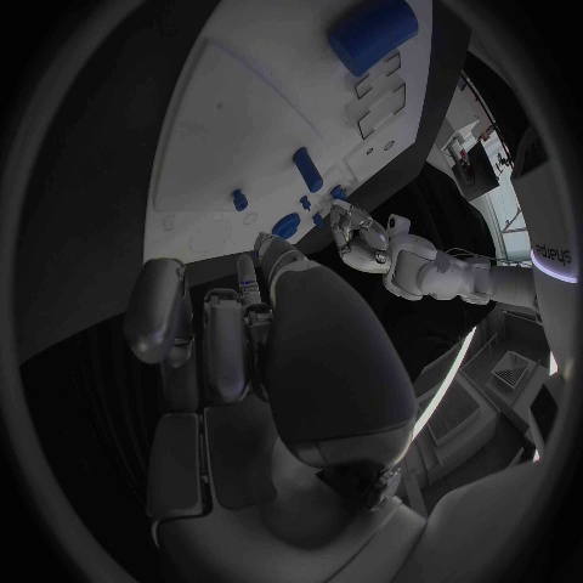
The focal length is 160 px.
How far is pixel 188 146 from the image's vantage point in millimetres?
80

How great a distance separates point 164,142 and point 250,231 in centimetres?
19.4

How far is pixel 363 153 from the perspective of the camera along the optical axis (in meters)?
0.21

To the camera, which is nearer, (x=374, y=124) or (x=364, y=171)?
(x=374, y=124)

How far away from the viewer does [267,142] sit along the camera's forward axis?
11.6 cm

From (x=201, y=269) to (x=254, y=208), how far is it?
0.14 meters

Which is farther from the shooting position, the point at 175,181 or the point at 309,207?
the point at 309,207

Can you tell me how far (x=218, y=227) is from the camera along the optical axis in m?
0.20

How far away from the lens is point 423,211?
3.366 feet

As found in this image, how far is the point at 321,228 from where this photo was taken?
20.31 inches

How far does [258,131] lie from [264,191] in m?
0.07

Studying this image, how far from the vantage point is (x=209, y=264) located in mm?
281

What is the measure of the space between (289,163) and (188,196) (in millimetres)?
103

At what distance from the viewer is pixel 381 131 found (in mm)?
170

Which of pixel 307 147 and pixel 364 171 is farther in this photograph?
pixel 364 171

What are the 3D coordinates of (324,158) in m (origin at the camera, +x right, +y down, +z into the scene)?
(0.052, -0.146, 0.194)

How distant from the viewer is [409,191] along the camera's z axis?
3.520 feet

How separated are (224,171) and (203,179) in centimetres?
1.8

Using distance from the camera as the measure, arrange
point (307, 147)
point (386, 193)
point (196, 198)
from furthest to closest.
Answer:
point (386, 193)
point (307, 147)
point (196, 198)

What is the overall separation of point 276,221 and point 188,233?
0.527 ft

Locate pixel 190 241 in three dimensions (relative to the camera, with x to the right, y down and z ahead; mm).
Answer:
(-127, -52, 187)

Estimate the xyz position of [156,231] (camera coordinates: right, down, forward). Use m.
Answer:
(-0.138, -0.050, 0.134)

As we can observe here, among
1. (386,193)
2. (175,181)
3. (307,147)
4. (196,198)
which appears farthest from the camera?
(386,193)
